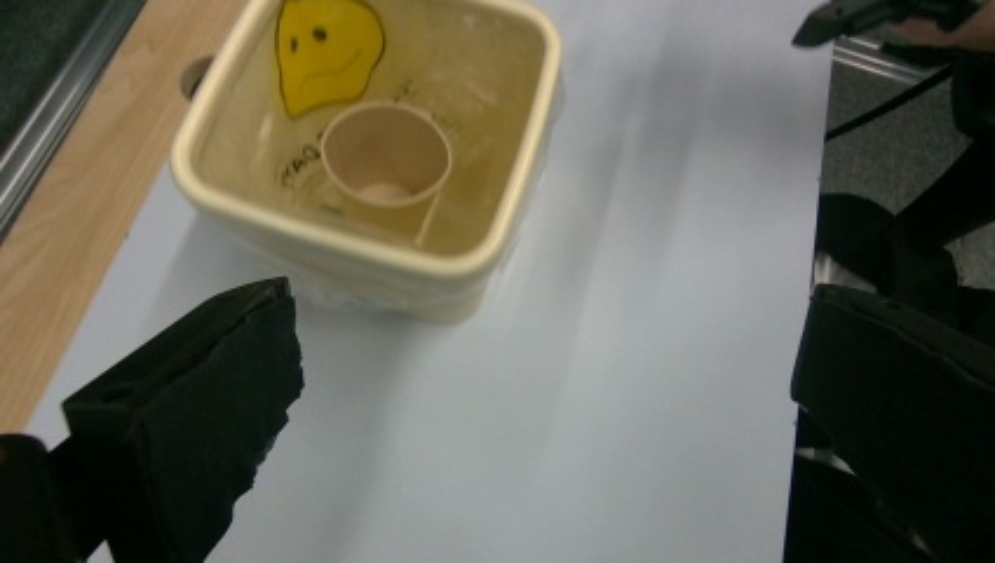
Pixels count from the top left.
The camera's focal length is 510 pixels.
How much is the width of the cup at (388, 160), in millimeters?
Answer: 83 mm
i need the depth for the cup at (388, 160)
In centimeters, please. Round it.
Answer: 37 cm
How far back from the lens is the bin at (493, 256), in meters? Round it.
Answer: 0.23 m
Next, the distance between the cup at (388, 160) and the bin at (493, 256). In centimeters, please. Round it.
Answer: 17 cm
